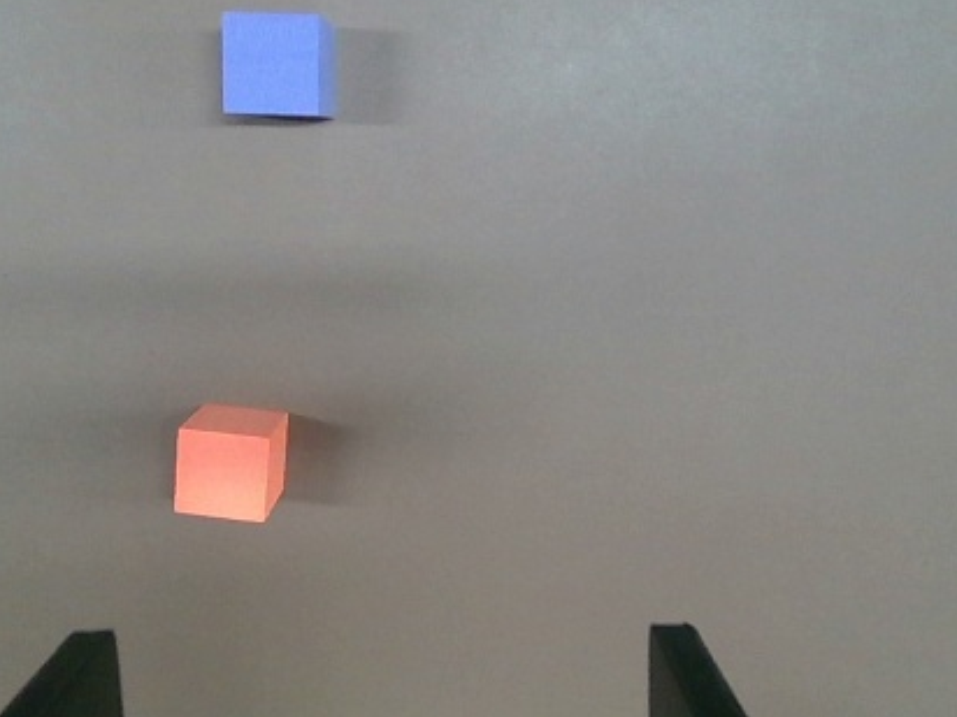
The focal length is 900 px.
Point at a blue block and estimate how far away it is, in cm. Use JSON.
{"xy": [277, 54], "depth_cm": 54.6}
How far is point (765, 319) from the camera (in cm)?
62.2
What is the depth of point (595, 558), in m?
0.661
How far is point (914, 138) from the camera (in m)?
0.594
